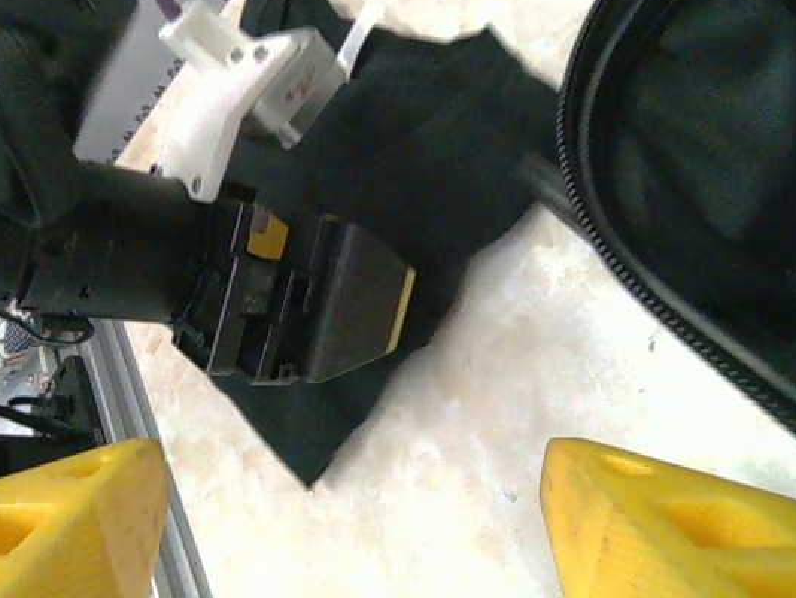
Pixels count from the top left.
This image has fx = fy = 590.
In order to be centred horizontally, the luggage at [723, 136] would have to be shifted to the left.
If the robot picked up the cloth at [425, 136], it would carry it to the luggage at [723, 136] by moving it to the right in the frame.
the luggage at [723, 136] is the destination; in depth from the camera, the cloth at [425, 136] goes closer
